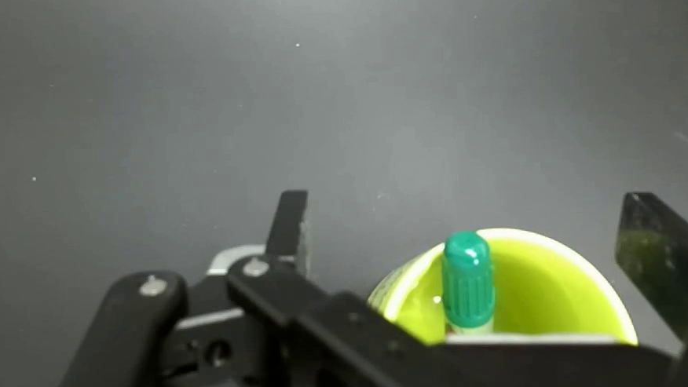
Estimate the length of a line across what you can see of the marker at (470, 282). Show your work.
Physical size ≈ 1.6 cm
Edge pixels: (442, 283), (492, 282)
Size in pixels = √((492 − 442)² + (283 − 282)²) = 50 px
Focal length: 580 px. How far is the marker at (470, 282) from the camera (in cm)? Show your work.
Distance from the camera = focal length × physical size ÷ size in pixels = 580 × 1.6 ÷ 50 = 18.6 cm
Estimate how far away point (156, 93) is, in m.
0.296
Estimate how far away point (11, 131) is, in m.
0.284
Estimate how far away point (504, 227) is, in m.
0.292
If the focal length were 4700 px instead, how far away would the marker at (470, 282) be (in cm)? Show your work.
Distance from the camera = focal length × physical size ÷ size in pixels = 4700 × 1.6 ÷ 50 = 150.4 cm
